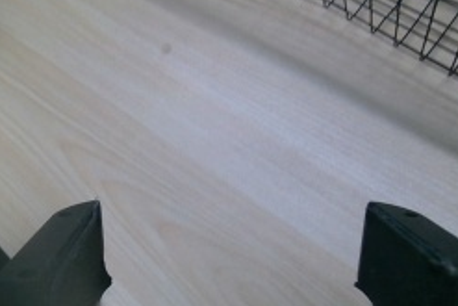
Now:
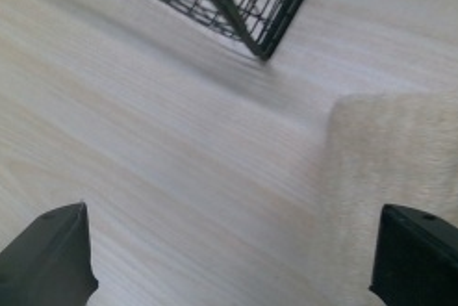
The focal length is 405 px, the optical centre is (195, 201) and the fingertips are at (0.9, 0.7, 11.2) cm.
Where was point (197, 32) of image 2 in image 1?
[456, 99]
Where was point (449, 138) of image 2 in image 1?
out of view
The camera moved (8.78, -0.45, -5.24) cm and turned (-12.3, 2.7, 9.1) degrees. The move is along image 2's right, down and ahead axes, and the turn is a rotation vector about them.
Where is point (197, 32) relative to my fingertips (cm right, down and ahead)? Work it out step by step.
In image 1: (456, 99)
Lens distortion: small
Without the rotation = (456, 99) rotated by (12.3, -2.7, -9.1) degrees = (425, -38)
Shift in x = 425 - 197 = 228 px
Pixels from centre = 425 - 195 = 230 px
Depth = (focal length · move right - pixels from centre · move ahead) / shift = (405 · 8.78 - 230 · (-5.24)) / 228 = (3555.9 - (-1205.2)) / 228 = 4761.1 / 228 = 20.9 cm
Right of the camera = (x - centre x) · depth / focal length = (197 - 195) · 20.9 / 405 = 0.1 cm
Down from the camera = (y - centre y) · depth / focal length = (32 - 201) · 20.9 / 405 = -8.7 cm
Offset = (right, down, depth) - fingertips = (0.1, -8.7, 20.9) - (0.9, 0.7, 11.2) = (-0.8, -9.4, 9.7) cm
Between the fingers? no
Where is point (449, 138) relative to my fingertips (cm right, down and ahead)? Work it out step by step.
In image 1: out of view, so can't triangulate
Depth by eye ≈ 11.8 cm
Right of the camera = (x - centre x) · depth / focal length = (449 - 195) · 11.8 / 405 = 7.4 cm
Down from the camera = (y - centre y) · depth / focal length = (138 - 201) · 11.8 / 405 = -1.8 cm
Offset = (right, down, depth) - fingertips = (7.4, -1.8, 11.8) - (0.9, 0.7, 11.2) = (6.5, -2.5, 0.6) cm
Between the fingers? no
